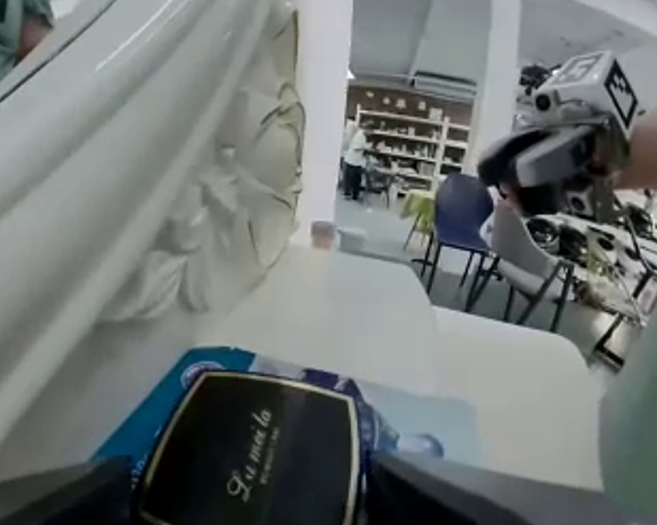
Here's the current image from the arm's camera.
How far back from the lens is the blue packet @ (419, 436) in centimeters? Round it. Write "none" for anything that's not in the picture.
13cm
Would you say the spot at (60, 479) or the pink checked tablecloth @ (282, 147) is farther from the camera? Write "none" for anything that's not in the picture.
none
I need the actual distance from the spot at (247, 3) to the spot at (41, 260), not the on-screen one. Give it in centimeters. Round it.
12cm
